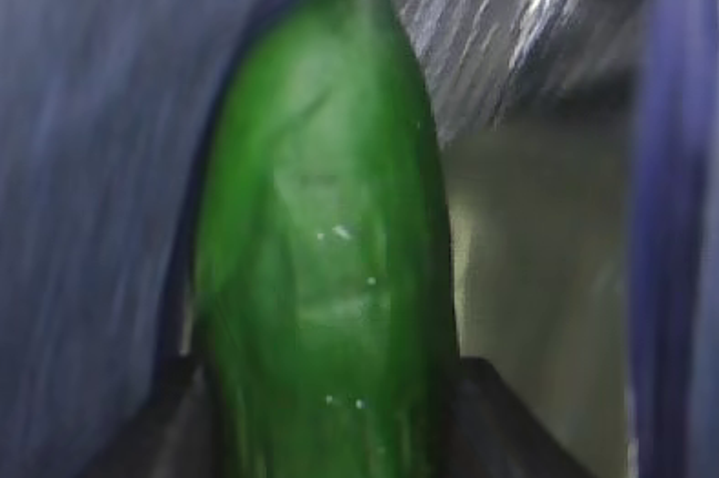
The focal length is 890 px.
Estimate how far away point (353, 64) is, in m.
0.106
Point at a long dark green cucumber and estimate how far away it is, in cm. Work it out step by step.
Location: (323, 354)
Edge pixels: (198, 334), (455, 333)
Apparent span = sqrt((455 - 198)^2 + (334 - 333)^2) = 257 px
Real span: about 3.2 cm
Depth = focal length * real span / apparent span = 890 * 3.2 / 257 = 11.1 cm
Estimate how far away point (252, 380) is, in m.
0.105
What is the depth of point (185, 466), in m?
0.092
